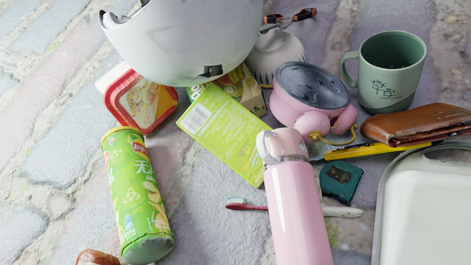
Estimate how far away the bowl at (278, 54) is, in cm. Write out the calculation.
Opposite edges: (250, 72), (297, 38)
Actual size ≈ 10.6 cm
Size in the image = √((297 - 250)² + (72 - 38)²) = 58 px
Focal length ≈ 340 px
Distance = focal length · actual size / size in the image = 340 · 10.6 / 58 = 62.1 cm
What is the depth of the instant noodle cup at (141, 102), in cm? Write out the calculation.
Opposite edges: (112, 68), (161, 123)
Actual size ≈ 13.5 cm
Size in the image = √((161 - 112)² + (123 - 68)²) = 74 px
Distance = focal length · actual size / size in the image = 340 · 13.5 / 74 = 62.0 cm
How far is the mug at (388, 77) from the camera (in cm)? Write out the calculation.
Opposite edges: (339, 64), (424, 64)
Actual size ≈ 12.6 cm
Size in the image = 424 - 339 = 85 px
Distance = focal length · actual size / size in the image = 340 · 12.6 / 85 = 50.4 cm
